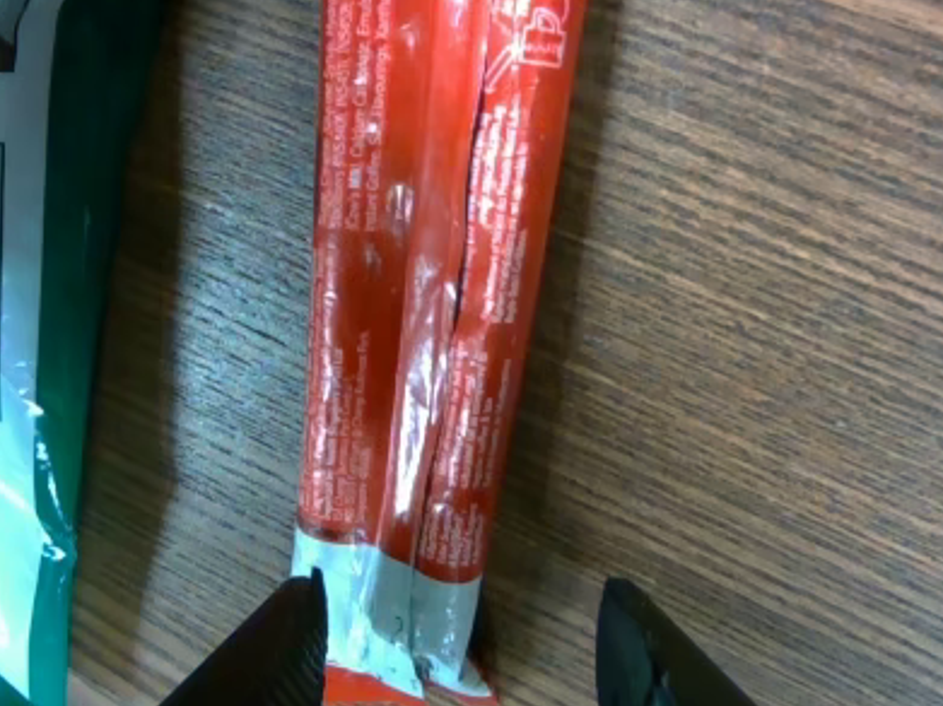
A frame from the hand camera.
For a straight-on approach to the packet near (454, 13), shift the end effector 1 mm to the left and 67 mm up.
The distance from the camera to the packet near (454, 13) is 79 mm.
